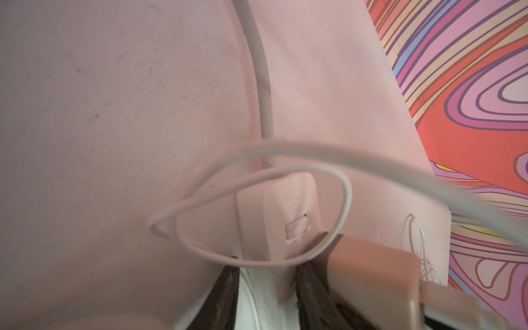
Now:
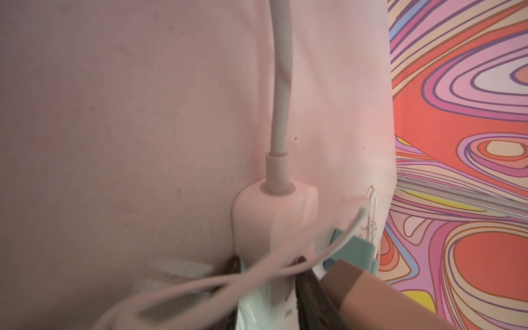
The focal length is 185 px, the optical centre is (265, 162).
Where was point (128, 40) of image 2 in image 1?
[184, 92]
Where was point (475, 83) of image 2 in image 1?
[504, 97]
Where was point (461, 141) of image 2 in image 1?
[517, 160]
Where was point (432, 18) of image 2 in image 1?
[432, 49]
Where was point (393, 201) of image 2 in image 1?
[452, 241]
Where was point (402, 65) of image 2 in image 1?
[416, 93]
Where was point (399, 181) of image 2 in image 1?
[455, 215]
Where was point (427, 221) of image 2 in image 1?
[509, 265]
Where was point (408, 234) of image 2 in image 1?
[487, 284]
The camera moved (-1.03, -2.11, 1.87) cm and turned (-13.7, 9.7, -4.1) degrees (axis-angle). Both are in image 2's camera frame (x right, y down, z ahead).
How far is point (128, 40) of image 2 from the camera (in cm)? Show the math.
Match in image 1: (184, 92)
Lens distortion: small, but non-square pixels can throw off triangulation
Estimated depth ~ 4.9 cm
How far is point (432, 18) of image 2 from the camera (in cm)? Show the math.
Match in image 1: (432, 49)
Lens distortion: small, but non-square pixels can throw off triangulation
Estimated depth ~ 23.2 cm
